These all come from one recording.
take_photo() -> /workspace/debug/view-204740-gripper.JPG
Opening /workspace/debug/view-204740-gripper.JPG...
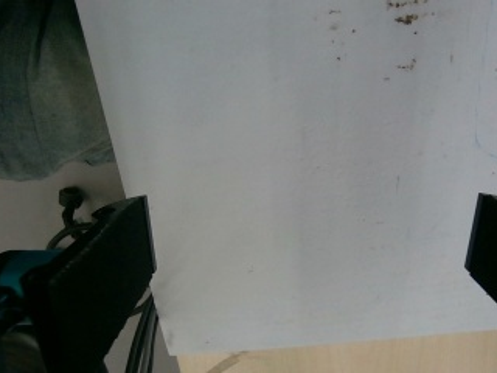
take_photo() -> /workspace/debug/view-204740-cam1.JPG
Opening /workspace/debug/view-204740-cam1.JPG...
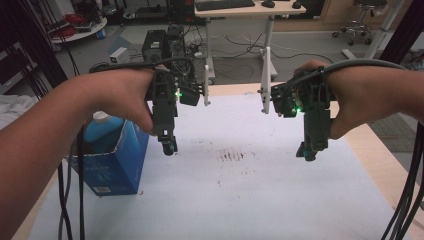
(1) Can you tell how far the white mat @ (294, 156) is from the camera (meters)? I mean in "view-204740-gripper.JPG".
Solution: 0.281 m
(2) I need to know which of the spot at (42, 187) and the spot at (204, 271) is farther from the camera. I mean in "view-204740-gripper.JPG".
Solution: the spot at (42, 187)
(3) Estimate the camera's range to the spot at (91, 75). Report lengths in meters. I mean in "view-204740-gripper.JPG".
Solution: 0.379 m
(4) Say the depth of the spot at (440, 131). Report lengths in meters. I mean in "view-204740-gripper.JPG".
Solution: 0.268 m
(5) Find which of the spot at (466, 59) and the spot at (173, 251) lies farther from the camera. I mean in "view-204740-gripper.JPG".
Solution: the spot at (173, 251)
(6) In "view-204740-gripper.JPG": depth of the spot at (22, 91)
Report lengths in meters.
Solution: 0.371 m
